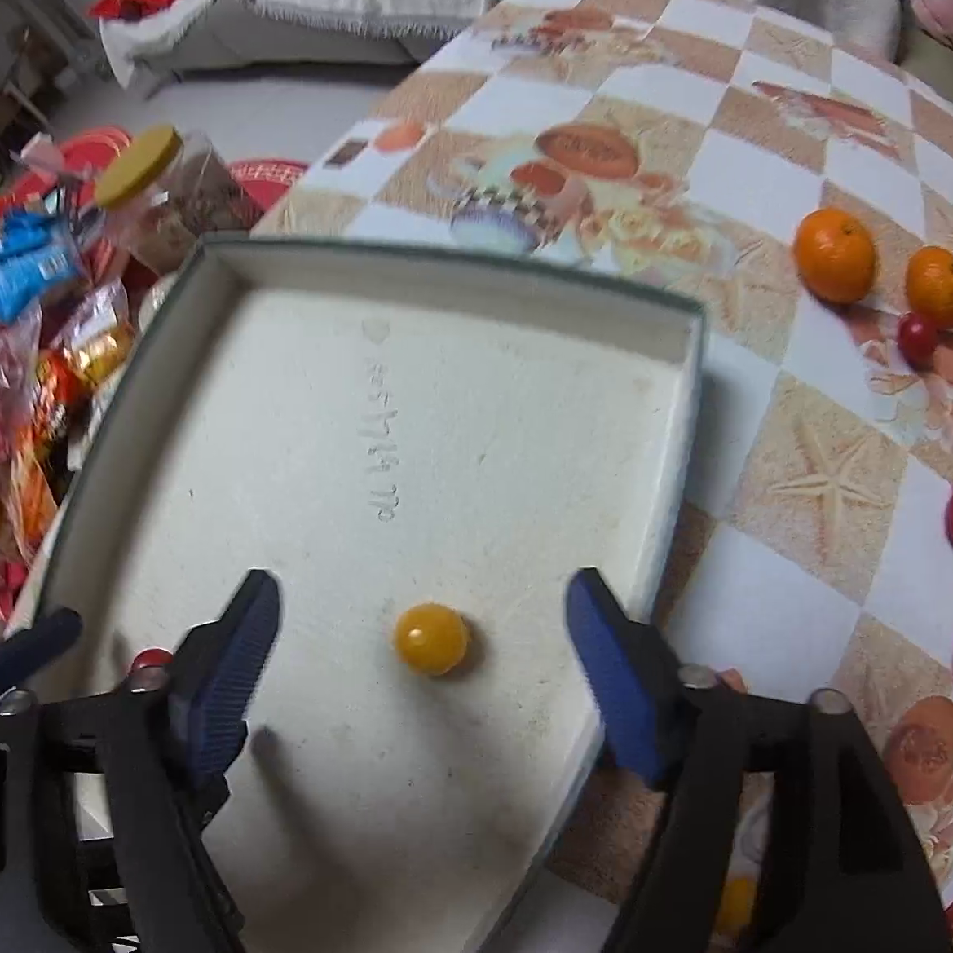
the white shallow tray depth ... 17 cm
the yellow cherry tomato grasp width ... 2 cm
